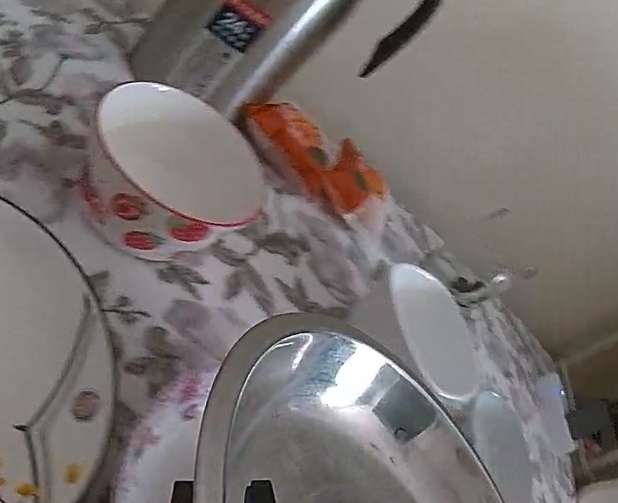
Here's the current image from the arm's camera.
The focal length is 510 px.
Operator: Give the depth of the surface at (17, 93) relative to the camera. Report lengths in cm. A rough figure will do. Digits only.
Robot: 30
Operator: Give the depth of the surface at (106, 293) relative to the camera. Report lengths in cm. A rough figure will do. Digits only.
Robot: 26
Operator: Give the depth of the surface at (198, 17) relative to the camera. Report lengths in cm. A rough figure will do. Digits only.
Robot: 35
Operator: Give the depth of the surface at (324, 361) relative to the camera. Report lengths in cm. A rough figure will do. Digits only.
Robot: 18
